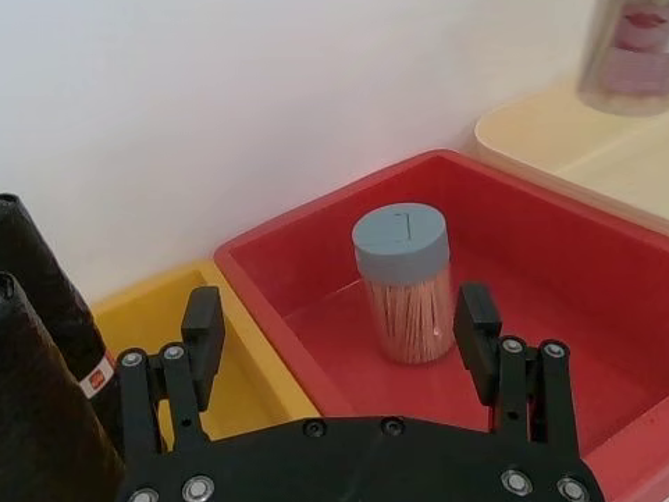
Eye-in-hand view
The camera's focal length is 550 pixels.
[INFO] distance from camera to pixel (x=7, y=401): 14 centimetres
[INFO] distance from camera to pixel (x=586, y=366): 28 centimetres
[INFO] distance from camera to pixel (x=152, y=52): 29 centimetres
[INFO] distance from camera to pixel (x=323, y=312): 36 centimetres
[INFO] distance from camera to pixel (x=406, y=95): 38 centimetres
